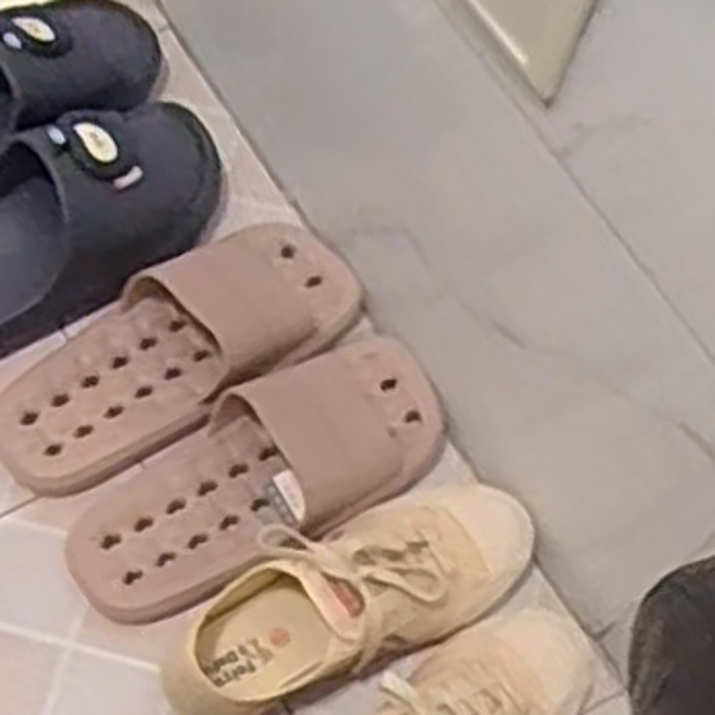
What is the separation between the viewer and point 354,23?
3.247ft

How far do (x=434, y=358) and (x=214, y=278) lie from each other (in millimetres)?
162

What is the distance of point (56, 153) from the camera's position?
83.9cm

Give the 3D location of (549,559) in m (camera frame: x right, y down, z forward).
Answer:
(0.134, 0.142, 0.876)

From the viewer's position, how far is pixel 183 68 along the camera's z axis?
0.958 m

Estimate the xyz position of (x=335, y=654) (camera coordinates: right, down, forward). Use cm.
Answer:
(-1.2, 17.5, 72.0)

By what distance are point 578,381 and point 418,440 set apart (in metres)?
0.115

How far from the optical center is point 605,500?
86.6 centimetres

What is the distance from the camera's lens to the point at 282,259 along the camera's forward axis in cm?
89.9

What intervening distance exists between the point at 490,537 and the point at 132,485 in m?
0.236

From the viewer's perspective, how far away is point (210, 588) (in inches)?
30.76

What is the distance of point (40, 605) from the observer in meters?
0.779

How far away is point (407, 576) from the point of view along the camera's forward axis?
2.431 feet

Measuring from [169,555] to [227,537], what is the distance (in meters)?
0.040

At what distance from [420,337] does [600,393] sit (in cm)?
12.8

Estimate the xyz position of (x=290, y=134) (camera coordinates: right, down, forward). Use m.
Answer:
(-0.054, -0.174, 1.018)

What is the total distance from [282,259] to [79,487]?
21.9 centimetres

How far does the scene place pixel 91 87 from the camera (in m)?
0.894
